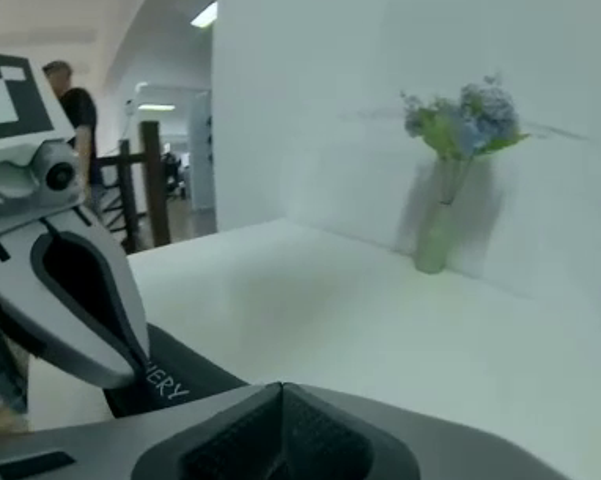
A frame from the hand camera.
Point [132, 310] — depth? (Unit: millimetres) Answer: 116 millimetres or so.
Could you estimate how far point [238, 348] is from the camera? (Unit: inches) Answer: Around 8.5 inches.
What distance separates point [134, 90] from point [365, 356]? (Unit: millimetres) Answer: That's roughly 5411 millimetres.
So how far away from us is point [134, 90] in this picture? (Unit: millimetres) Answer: Approximately 3523 millimetres.
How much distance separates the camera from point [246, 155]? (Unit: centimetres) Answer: About 79.7 centimetres from the camera.
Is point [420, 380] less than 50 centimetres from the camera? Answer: yep
